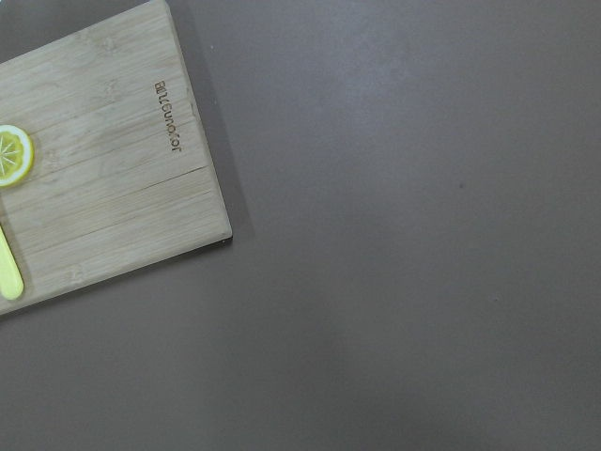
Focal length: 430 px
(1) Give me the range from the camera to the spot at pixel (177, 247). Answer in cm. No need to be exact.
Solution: ~38 cm
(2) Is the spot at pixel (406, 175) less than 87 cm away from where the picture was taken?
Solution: yes
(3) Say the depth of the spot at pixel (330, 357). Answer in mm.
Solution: ~361 mm
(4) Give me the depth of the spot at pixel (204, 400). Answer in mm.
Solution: ~373 mm
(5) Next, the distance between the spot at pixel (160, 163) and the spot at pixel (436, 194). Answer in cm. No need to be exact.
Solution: ~24 cm
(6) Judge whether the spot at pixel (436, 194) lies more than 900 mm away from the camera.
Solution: no
